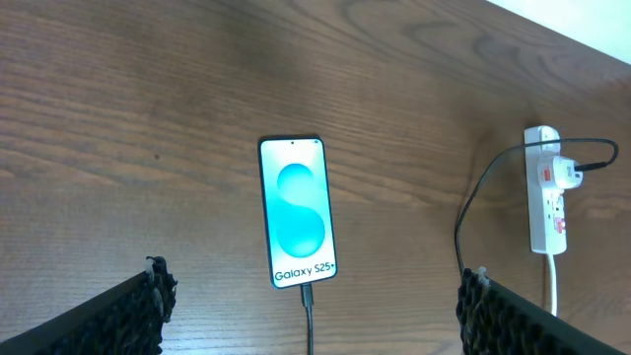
The estimated width of the phone is 7.4 centimeters.
The maximum extent of the phone is roughly 15.8 centimeters.
Comparing the socket with the phone, the object at greater depth is the socket.
